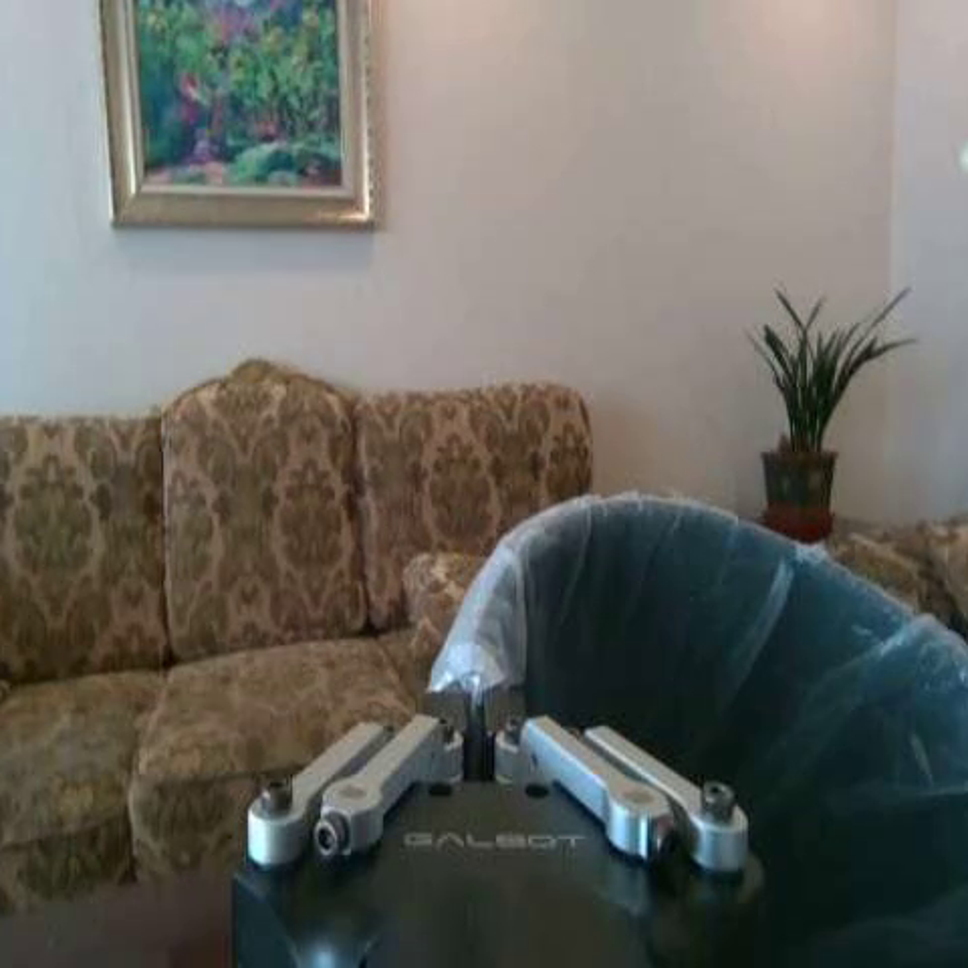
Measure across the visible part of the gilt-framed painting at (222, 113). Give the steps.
Real size ≈ 78.3 cm
Opposite edges: (107, 113), (370, 113)
Size in the image = 370 − 107 = 263 px
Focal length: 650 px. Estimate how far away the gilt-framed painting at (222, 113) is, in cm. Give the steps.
Distance from the camera = focal length × real size / size in the image = 650 × 78.3 / 263 = 193.5 cm
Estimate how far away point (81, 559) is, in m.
1.682
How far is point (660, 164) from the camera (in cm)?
247.0
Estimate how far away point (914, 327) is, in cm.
282.7
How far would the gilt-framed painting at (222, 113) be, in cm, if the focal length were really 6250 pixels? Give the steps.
Distance from the camera = focal length × real size / size in the image = 6250 × 78.3 / 263 = 1860.7 cm
